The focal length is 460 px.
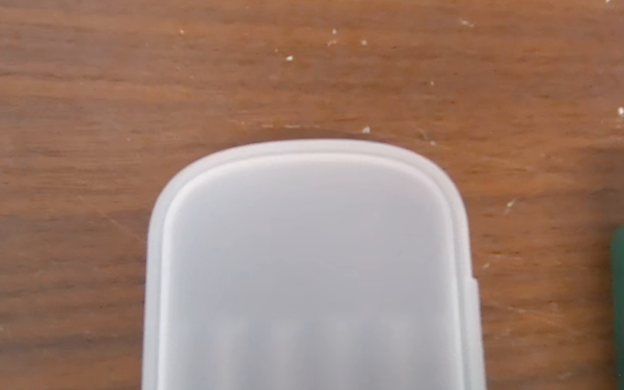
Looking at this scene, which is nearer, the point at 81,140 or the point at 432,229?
the point at 432,229

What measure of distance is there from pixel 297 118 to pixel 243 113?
15mm

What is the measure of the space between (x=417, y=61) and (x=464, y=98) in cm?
1.7

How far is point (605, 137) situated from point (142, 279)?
13.2 cm

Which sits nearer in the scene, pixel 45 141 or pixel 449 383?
pixel 449 383

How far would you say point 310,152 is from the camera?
12.1cm

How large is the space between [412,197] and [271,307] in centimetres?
4.3

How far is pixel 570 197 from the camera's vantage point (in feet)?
0.40

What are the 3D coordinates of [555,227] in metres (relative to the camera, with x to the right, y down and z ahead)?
(0.065, 0.008, 0.120)

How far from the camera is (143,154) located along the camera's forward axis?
133 mm

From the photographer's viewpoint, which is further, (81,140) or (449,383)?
(81,140)

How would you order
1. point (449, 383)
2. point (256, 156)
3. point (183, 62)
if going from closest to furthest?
point (449, 383) → point (256, 156) → point (183, 62)

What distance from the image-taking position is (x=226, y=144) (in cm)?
13.3

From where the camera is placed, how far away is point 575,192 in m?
0.12

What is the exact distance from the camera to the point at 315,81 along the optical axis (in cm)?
13.8

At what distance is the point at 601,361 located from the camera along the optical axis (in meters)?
0.11

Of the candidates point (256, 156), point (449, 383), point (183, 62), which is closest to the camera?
point (449, 383)

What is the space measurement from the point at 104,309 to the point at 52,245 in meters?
0.02

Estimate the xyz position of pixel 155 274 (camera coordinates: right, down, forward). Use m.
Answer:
(-0.038, 0.019, 0.112)

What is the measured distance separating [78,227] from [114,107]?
34 mm

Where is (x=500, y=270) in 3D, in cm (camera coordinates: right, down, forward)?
(5.0, 1.9, 11.7)

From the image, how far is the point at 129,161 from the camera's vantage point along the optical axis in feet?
0.43

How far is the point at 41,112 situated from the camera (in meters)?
0.14
